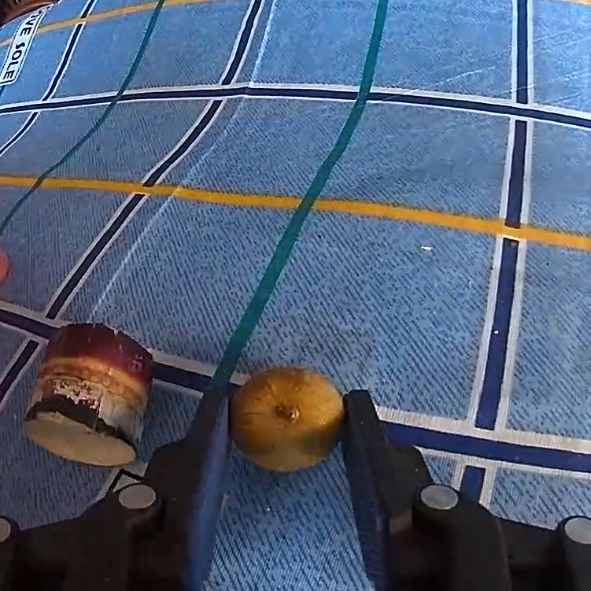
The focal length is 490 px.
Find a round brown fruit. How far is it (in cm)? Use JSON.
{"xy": [286, 414], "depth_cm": 10.6}
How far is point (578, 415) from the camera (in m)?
0.11
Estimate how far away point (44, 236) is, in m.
0.21
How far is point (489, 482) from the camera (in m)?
0.11
